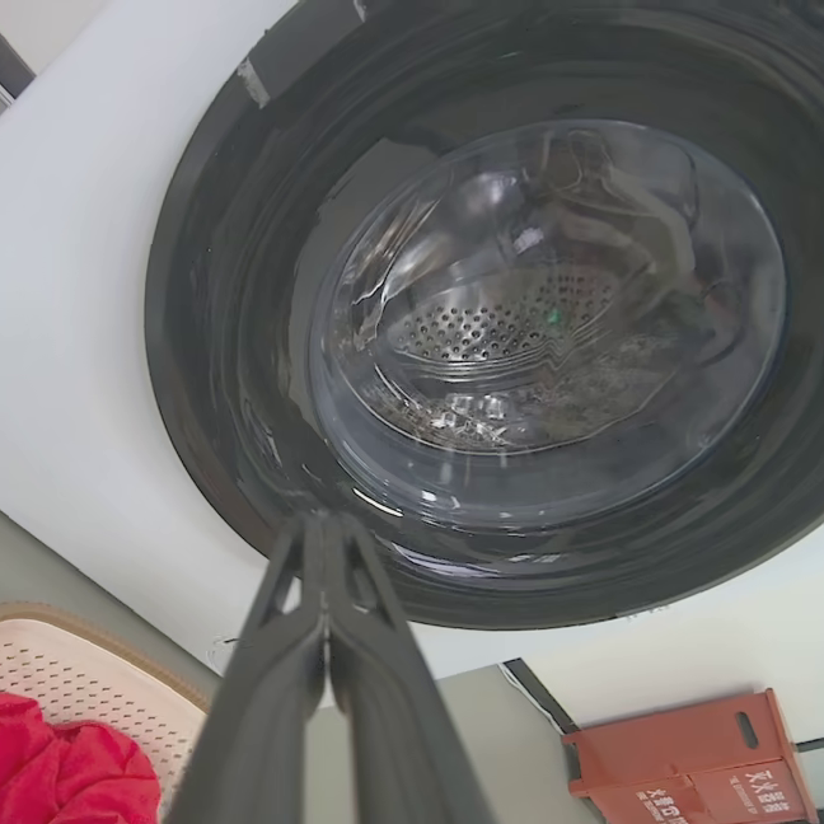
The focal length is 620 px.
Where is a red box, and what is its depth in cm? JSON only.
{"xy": [692, 764], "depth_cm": 121.9}
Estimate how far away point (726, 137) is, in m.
0.281
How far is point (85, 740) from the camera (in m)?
0.454
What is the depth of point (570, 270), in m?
0.381
